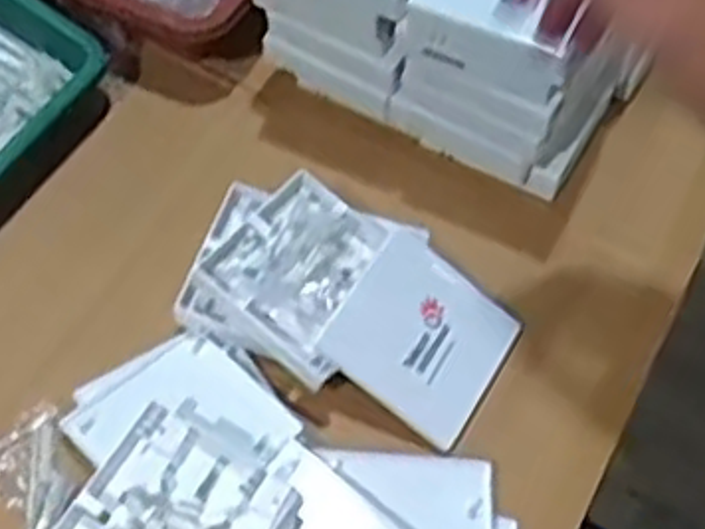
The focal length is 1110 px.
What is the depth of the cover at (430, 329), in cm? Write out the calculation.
Edge pixels: (350, 289), (487, 390)
Physical size ≈ 8.6 cm
Size in the image = √((487 − 350)² + (390 − 289)²) = 170 px
Distance = focal length × physical size ÷ size in the image = 1110 × 8.6 ÷ 170 = 56.2 cm
